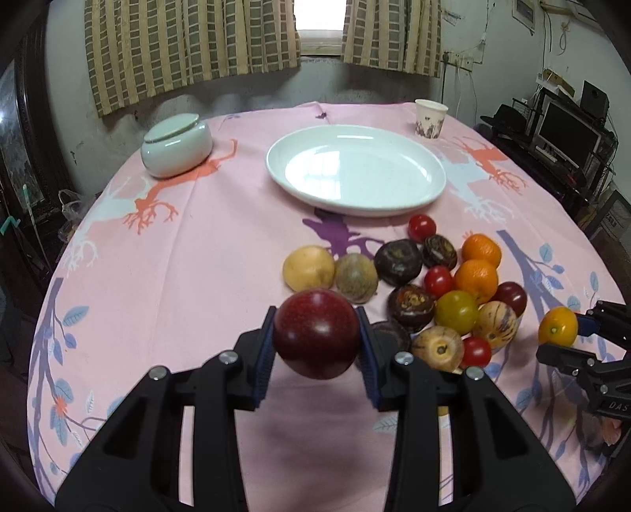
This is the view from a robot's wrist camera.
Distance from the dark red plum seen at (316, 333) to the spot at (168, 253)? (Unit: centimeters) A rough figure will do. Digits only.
22
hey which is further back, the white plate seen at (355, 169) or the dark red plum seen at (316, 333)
white plate
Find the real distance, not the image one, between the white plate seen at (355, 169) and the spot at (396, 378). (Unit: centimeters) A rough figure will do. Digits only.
32
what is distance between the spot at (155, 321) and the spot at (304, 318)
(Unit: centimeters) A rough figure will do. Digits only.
17
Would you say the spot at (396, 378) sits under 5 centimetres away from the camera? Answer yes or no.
No.
